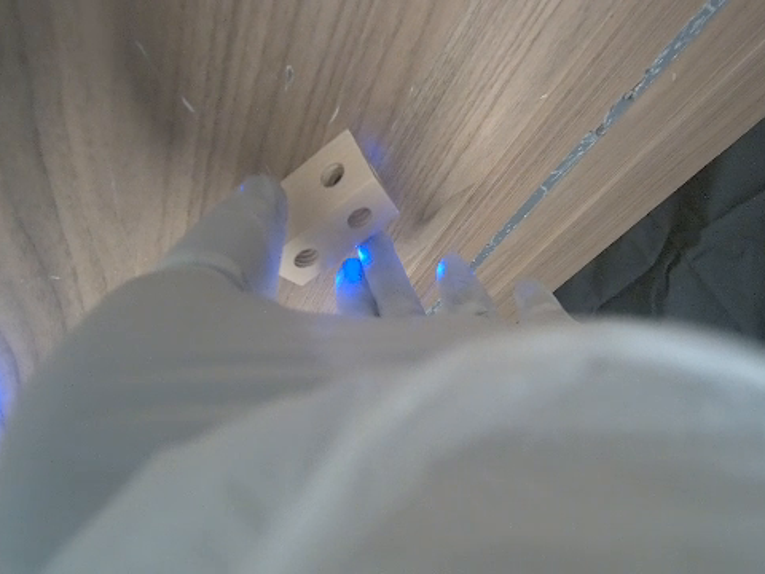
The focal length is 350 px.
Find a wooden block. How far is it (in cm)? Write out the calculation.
Location: (345, 209)
Edges: (292, 174), (351, 249)
Span in the image = √((351 − 292)² + (249 − 174)²) = 95 px
Physical span ≈ 4.1 cm
Depth = focal length × physical span / span in the image = 350 × 4.1 / 95 = 15.1 cm
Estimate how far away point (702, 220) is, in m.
0.42
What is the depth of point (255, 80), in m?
0.12
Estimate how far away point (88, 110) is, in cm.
10.8
